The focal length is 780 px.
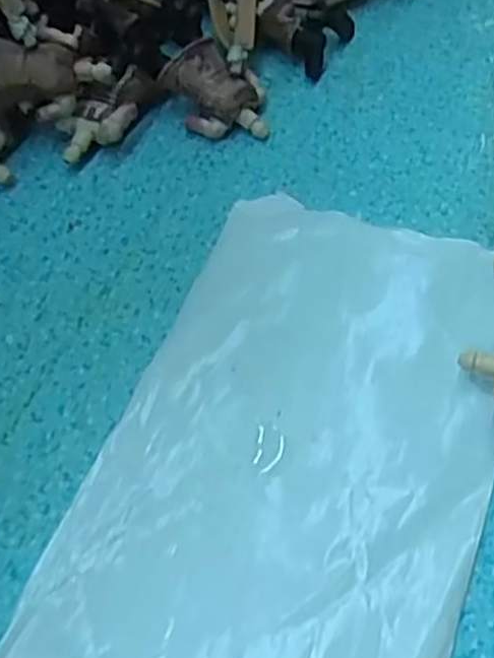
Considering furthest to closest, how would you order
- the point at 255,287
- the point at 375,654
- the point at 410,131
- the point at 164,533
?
1. the point at 410,131
2. the point at 255,287
3. the point at 164,533
4. the point at 375,654

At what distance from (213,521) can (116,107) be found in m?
0.167

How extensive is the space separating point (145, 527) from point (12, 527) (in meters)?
0.041

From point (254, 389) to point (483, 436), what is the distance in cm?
7.6

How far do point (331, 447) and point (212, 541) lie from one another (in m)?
0.045

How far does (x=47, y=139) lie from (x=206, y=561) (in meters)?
0.186

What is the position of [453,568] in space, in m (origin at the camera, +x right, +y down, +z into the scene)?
(0.061, 0.069, 0.233)

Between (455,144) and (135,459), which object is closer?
(135,459)

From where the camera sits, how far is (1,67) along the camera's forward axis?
0.301 m

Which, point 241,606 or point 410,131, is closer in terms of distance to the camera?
point 241,606

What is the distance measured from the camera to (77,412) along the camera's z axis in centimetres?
27.4

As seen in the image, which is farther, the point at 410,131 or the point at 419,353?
the point at 410,131

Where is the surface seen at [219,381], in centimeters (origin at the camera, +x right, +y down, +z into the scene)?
(-0.9, 1.7, 27.1)

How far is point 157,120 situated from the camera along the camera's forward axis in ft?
1.096

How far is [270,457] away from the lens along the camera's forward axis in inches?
10.14

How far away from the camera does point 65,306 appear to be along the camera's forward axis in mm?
295

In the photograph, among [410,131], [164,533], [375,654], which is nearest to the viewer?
[375,654]

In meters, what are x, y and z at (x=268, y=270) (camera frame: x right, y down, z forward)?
(0.008, -0.022, 0.288)

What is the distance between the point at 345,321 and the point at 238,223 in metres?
0.060

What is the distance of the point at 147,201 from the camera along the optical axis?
0.313 meters

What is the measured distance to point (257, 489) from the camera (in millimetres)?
254

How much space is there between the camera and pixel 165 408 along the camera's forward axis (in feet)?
0.882

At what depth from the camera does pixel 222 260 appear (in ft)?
0.965
